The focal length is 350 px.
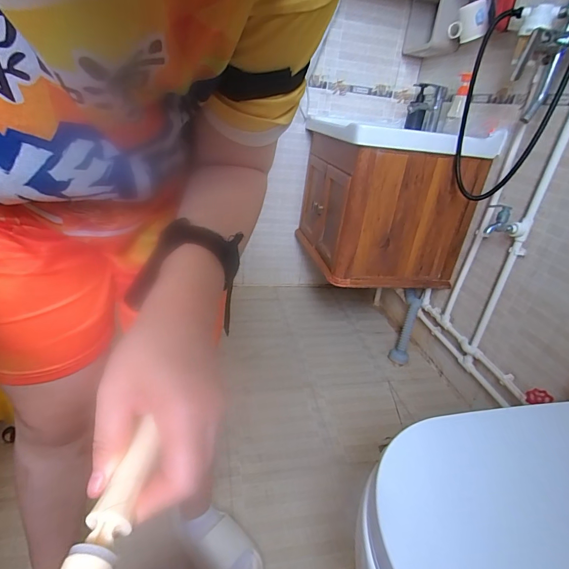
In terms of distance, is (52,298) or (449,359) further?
(449,359)

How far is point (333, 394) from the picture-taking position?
1166 millimetres

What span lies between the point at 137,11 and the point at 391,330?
1514 millimetres

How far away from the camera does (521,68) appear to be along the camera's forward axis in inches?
31.55

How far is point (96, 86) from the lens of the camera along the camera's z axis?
188mm

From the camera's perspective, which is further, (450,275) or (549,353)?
(450,275)

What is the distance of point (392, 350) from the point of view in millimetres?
1393

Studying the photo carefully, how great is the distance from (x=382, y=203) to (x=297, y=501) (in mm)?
835

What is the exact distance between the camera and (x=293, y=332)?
1.474 metres

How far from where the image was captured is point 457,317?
3.924ft

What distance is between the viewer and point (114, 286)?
49.1cm

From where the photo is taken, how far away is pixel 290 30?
0.224 metres

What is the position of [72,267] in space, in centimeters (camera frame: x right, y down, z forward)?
(-25.3, -2.0, 42.3)

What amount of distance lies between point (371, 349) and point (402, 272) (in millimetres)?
360

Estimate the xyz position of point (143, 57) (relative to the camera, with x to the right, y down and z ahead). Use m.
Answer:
(-0.075, -0.121, 0.190)

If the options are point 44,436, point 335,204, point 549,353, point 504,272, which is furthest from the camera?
point 335,204

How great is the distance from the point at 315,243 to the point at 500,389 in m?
0.775

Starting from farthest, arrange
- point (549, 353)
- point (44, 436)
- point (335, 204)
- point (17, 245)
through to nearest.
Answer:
1. point (335, 204)
2. point (549, 353)
3. point (44, 436)
4. point (17, 245)

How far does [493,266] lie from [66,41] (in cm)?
116.1

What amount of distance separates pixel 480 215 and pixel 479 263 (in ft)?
0.488

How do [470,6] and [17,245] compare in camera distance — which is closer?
[17,245]

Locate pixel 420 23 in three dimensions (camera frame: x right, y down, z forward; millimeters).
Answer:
(474, -912, 1244)

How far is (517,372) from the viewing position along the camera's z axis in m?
0.988
